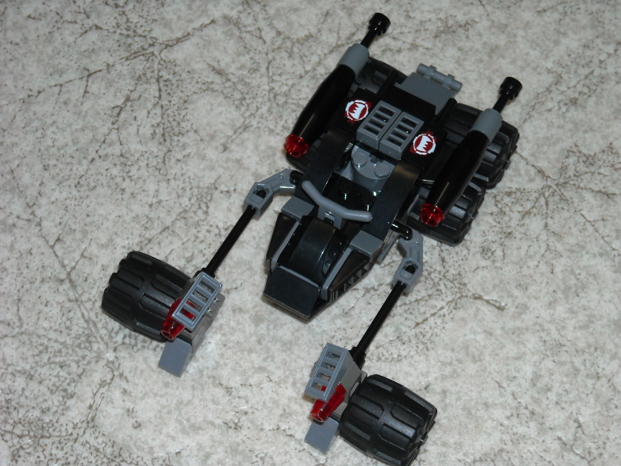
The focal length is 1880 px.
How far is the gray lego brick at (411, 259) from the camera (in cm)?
59.1
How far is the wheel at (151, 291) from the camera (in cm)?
59.6
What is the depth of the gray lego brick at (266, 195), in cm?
59.9
